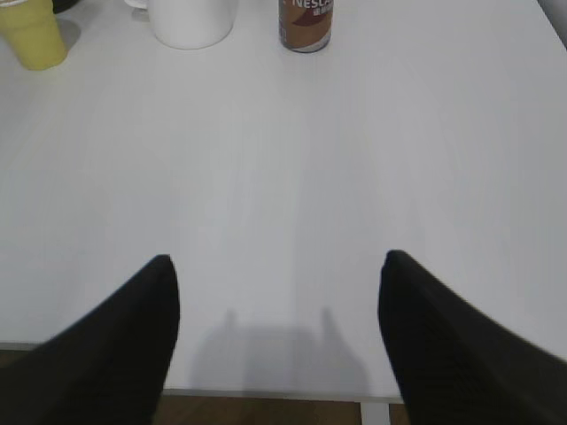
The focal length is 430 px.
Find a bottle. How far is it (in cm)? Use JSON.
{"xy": [306, 19], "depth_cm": 41.0}
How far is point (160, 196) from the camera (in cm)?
33.6
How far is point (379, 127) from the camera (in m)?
0.373
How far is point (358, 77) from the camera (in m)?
0.411
